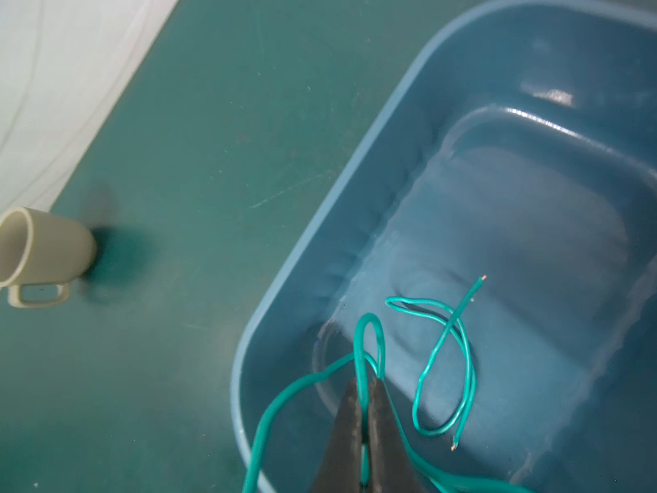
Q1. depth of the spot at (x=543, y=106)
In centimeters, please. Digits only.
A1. 14.3

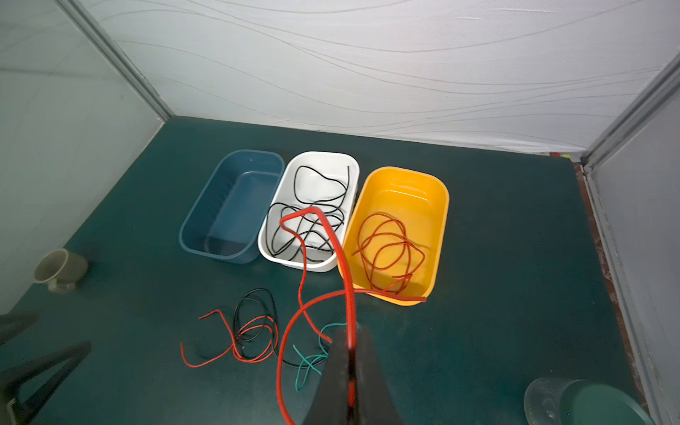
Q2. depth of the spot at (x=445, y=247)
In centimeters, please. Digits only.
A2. 46.9

